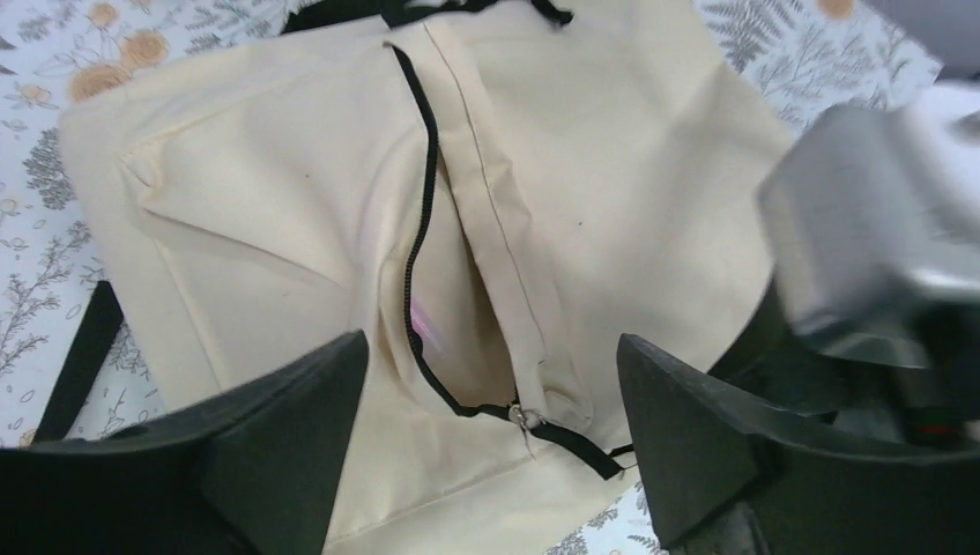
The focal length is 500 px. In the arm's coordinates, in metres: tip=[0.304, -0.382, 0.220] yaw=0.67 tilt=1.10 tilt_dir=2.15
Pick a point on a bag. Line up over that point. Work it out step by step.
Bag: pixel (488, 167)
Going straight down, the gripper lands at: (452, 364)
Offset right in the picture ~ 0.017 m
Offset up in the picture ~ 0.103 m
Picture right, in the arm's axes = (cos(yaw), sin(yaw)) = (cos(0.67), sin(0.67)) = (0.784, 0.621)
Picture up, in the arm's axes = (-sin(yaw), cos(yaw)) = (-0.621, 0.784)
Move = offset right * picture right + offset up * picture up = 0.017 * (0.784, 0.621) + 0.103 * (-0.621, 0.784) = (-0.051, 0.091) m
New position = tip + move = (0.304, -0.382) + (-0.051, 0.091) = (0.253, -0.291) m
Length of the move = sqrt((-0.051)**2 + 0.091**2) = 0.104 m
Lined up before moving (within 0.02 m)? 0.104 >= 0.02, so no
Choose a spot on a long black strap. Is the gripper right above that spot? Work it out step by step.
Long black strap: pixel (99, 326)
Going straight down, the gripper lands at: (452, 364)
Offset right in the picture ~ -0.218 m
Offset up in the picture ~ 0.026 m
Picture right, in the arm's axes = (cos(yaw), sin(yaw)) = (cos(0.67), sin(0.67)) = (0.784, 0.621)
Picture up, in the arm's axes = (-sin(yaw), cos(yaw)) = (-0.621, 0.784)
Move = offset right * picture right + offset up * picture up = -0.218 * (0.784, 0.621) + 0.026 * (-0.621, 0.784) = (-0.187, -0.115) m
New position = tip + move = (0.304, -0.382) + (-0.187, -0.115) = (0.117, -0.497) m
Length of the move = sqrt((-0.187)**2 + (-0.115)**2) = 0.220 m
Lined up (within 0.02 m)? 0.220 >= 0.02, so no
